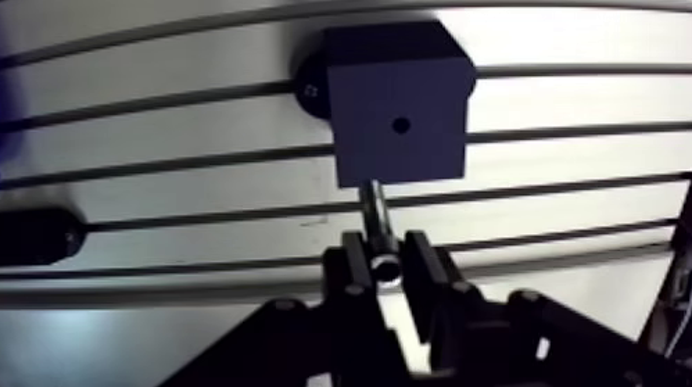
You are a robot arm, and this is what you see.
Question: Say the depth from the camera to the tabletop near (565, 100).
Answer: It's roughly 35.9 cm from the lens.

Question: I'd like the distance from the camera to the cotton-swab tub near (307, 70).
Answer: I don't see any cotton-swab tub in this image.

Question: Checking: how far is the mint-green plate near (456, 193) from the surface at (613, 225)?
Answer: There isn't a mint-green plate in this view.

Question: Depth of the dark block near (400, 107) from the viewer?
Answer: The camera is 27.9 cm from the dark block near (400, 107).

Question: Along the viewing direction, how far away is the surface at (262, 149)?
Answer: Estimated at 36.8 cm.

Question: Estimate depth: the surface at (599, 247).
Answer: It's roughly 44.3 cm from the lens.

